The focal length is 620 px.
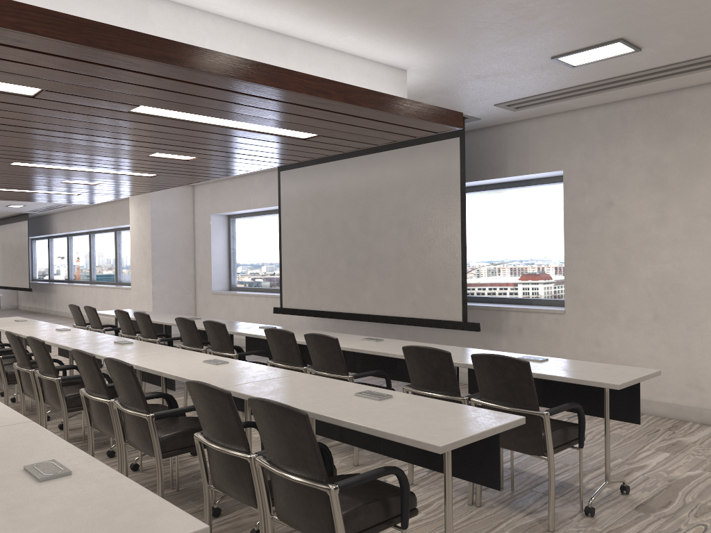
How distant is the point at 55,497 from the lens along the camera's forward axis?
180 centimetres

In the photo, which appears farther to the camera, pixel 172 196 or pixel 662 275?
pixel 172 196

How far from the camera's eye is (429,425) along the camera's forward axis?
2.52m

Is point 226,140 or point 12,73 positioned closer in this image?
point 12,73

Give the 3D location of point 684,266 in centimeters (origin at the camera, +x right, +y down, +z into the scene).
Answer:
(290, 0, 544)

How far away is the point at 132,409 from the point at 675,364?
459 centimetres

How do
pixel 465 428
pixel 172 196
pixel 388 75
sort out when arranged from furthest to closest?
pixel 172 196
pixel 388 75
pixel 465 428

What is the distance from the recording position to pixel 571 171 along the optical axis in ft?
20.3

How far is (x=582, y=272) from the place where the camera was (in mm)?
6125

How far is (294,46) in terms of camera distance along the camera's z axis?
4.03 metres

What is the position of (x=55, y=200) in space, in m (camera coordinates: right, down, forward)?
(-4.70, -1.03, 9.65)

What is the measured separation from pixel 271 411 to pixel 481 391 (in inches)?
63.1

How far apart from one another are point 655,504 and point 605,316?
2602 millimetres

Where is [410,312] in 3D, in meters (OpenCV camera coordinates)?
(0.62, 0.52, 6.95)

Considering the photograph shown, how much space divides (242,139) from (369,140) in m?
1.05

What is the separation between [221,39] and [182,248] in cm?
838

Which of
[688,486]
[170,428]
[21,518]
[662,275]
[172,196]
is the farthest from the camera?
[172,196]

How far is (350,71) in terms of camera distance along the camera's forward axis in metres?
4.37

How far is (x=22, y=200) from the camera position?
9.46 metres

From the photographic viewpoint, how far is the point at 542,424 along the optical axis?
11.6 feet

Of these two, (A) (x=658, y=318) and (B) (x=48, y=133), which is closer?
(B) (x=48, y=133)

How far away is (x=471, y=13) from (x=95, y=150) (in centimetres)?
347

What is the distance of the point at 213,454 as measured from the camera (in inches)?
112
